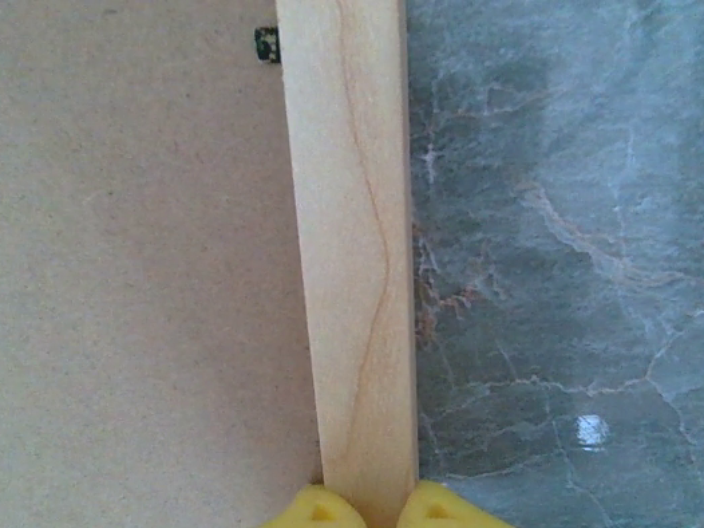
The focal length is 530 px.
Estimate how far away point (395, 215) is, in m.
0.074
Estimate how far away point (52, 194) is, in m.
0.092
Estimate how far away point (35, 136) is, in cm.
8.8
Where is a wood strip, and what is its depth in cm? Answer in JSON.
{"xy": [341, 46], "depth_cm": 6.9}
